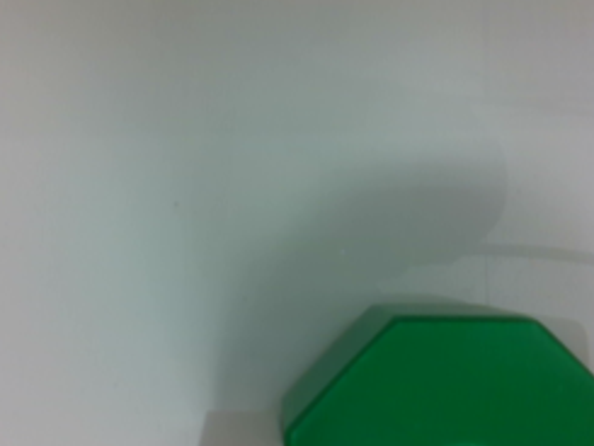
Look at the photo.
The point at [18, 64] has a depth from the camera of 0.152 metres.
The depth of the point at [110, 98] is 0.154 metres.
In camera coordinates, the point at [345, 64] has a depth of 0.157 metres.
